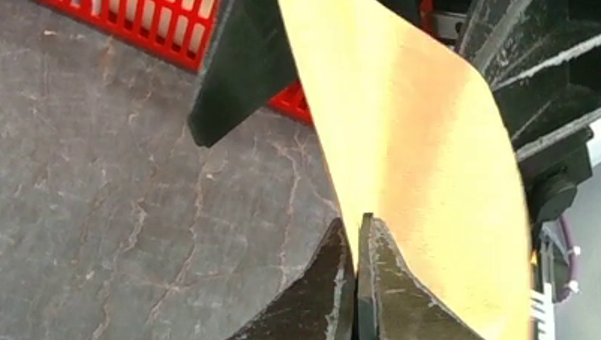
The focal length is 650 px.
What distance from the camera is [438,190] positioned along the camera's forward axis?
0.152m

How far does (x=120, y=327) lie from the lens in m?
0.410

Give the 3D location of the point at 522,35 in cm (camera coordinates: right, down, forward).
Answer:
(5.9, -3.6, 16.6)

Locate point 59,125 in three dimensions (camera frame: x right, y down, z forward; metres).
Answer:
(-0.176, -0.034, 0.496)

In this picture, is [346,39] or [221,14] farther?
[221,14]

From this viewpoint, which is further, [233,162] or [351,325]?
[233,162]

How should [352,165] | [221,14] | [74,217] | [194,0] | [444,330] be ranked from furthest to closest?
1. [194,0]
2. [74,217]
3. [221,14]
4. [352,165]
5. [444,330]

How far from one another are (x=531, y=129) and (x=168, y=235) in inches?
13.03

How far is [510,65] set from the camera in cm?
16.4

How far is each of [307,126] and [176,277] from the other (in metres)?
0.202

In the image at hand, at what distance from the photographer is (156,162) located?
504 millimetres

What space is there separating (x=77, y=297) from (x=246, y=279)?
0.110m

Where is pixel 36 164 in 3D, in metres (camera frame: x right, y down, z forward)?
(-0.181, -0.005, 0.468)

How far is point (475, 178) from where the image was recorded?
0.152 meters

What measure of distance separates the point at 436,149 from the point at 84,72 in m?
0.443

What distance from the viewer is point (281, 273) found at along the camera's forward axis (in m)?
0.475

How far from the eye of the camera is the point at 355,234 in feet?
0.420

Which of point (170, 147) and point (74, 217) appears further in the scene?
point (170, 147)

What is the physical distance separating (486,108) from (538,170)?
30.3cm

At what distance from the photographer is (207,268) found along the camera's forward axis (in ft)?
1.502

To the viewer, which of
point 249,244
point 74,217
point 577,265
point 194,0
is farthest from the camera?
point 577,265

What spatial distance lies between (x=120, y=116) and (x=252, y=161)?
0.108 metres

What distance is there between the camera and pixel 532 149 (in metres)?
0.175
